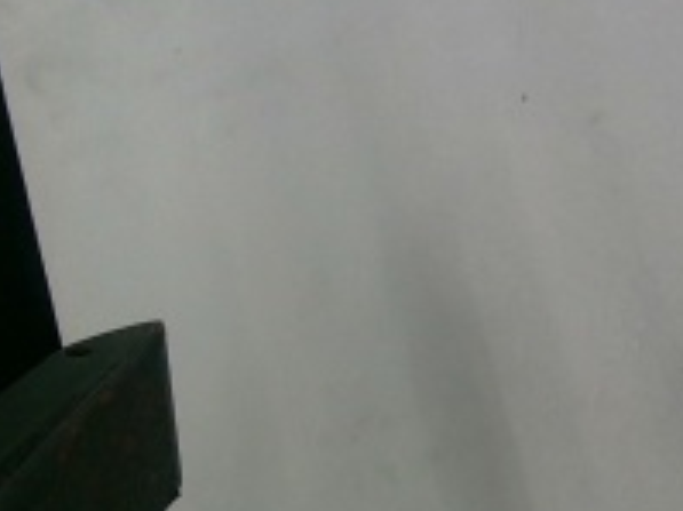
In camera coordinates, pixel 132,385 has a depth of 8.7 cm.
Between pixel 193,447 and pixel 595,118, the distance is 11.9 cm.
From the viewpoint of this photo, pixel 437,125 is 17.0 cm away.
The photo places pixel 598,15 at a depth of 16.1 cm.
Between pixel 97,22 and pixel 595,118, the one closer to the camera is pixel 595,118.
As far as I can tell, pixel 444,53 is 17.1 cm from the camera.
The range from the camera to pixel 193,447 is 18.0 cm.
